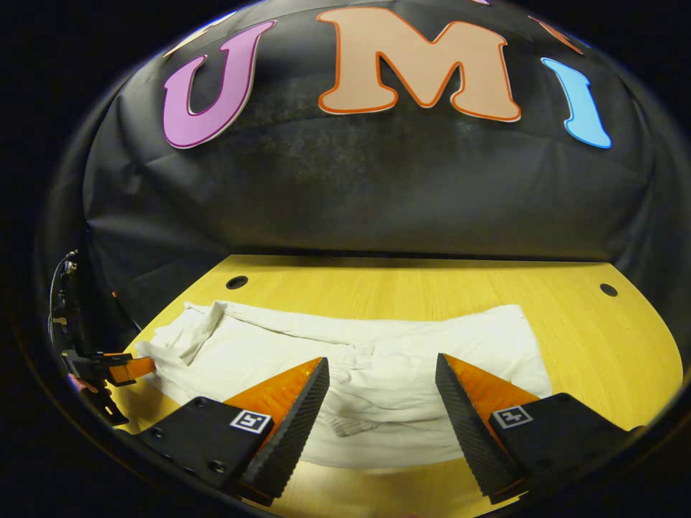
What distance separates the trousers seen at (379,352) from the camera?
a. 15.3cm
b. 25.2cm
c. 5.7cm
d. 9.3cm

b

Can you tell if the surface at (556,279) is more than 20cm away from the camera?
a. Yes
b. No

a

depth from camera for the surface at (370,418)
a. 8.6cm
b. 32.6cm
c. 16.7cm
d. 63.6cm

c

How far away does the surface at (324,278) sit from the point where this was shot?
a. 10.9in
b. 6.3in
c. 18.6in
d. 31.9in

c

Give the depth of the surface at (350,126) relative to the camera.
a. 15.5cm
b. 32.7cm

b

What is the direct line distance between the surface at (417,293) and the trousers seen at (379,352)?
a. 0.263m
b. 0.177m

b

